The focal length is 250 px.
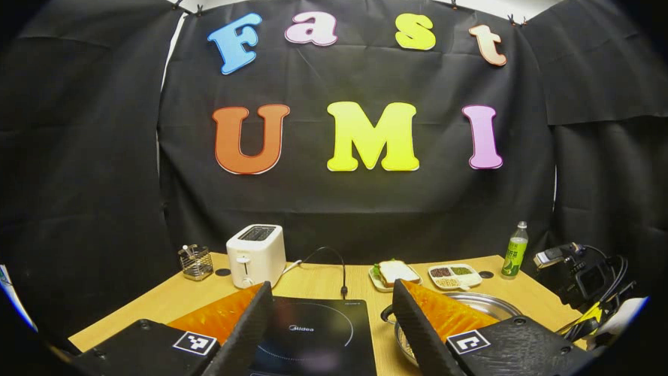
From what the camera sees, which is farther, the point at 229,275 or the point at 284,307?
the point at 229,275

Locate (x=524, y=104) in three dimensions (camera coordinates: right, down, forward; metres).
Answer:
(0.867, -0.421, 0.769)

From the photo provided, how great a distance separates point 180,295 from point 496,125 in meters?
1.287

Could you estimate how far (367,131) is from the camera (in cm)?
86.5

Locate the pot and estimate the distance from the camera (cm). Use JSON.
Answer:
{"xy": [483, 302], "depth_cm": 38.8}

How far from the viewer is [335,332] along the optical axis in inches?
14.52

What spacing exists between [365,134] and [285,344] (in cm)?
78.7

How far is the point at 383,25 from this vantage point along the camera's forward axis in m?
0.813

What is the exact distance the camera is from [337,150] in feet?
2.853

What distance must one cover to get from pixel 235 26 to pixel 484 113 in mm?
1202

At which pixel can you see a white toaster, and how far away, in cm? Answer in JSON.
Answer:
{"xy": [255, 253], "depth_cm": 56.2}

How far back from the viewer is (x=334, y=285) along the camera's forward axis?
64.4 centimetres

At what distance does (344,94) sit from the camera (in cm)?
86.1

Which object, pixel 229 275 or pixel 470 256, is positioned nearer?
pixel 229 275

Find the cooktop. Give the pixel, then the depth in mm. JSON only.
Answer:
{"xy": [309, 351], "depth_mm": 311}

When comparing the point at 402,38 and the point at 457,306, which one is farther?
the point at 402,38

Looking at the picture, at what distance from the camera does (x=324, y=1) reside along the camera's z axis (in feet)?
2.676

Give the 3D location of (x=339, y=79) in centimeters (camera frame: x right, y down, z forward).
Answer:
(1.9, -48.4, 85.6)

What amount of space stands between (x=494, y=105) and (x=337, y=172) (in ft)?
2.444

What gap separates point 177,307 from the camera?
0.427 metres
